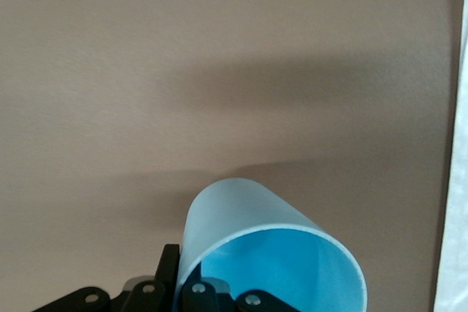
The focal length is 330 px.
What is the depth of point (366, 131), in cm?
21.7
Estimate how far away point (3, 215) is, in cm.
24.2
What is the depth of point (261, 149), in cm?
22.3
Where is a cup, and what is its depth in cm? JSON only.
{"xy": [267, 272], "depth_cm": 19.6}
